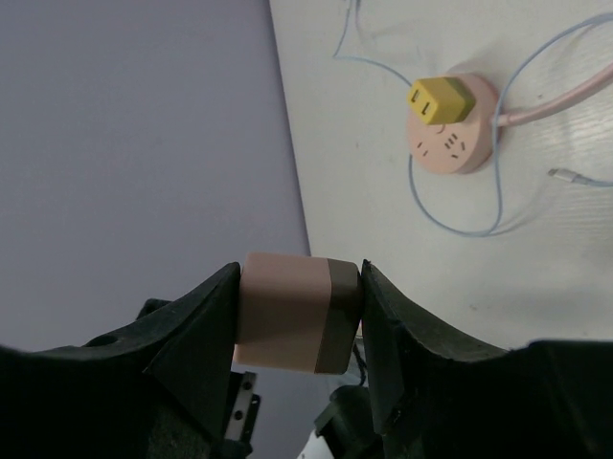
How far off is the round pink socket from whoever took this picture? Use a full sentence.
The distance between the lens and the round pink socket is 37.1 cm.

Width across the yellow plug, please. Use a full sentence.
For the yellow plug, the width is 5.9 cm.

